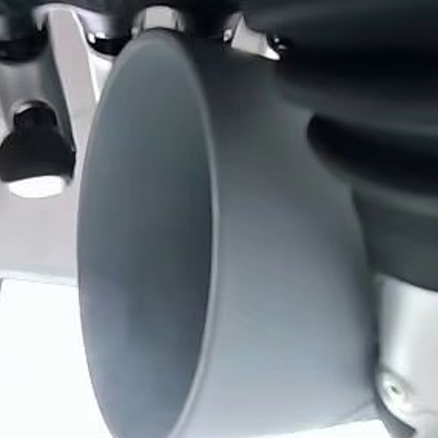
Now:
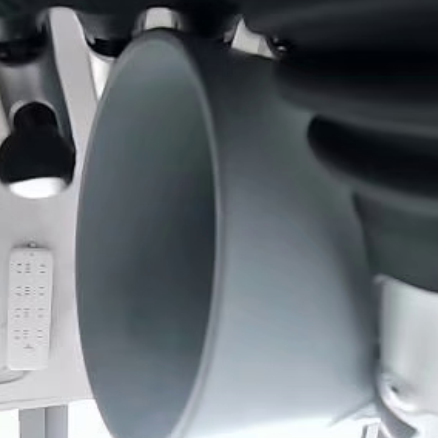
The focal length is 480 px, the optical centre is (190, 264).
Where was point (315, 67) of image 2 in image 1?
on the gripper
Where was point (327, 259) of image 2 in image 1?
moved
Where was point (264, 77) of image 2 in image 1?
on the gripper
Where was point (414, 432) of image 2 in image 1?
on the gripper
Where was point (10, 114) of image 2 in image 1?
on the gripper
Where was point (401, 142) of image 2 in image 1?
on the gripper
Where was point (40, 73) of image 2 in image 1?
on the gripper
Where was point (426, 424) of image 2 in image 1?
on the gripper
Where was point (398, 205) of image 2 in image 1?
on the gripper
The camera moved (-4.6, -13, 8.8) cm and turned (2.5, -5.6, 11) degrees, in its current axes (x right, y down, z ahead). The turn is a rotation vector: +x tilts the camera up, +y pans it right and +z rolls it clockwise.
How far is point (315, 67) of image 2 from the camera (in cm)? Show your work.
Match in image 1: it moves with the camera, so can't triangulate
Estimated depth ≈ 6.0 cm
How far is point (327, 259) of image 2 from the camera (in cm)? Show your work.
Match in image 1: it moved, so can't triangulate
Estimated depth ≈ 8.5 cm
